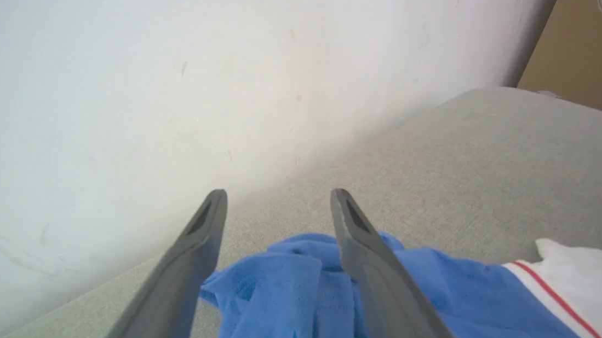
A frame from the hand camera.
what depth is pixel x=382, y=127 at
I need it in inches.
22.5
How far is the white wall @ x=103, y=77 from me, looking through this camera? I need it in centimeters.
24.1
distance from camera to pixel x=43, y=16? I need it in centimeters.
19.4
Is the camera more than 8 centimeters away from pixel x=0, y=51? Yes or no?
Yes.
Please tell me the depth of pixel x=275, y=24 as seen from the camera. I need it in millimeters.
314
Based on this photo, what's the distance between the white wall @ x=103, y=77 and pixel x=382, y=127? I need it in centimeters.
48.6
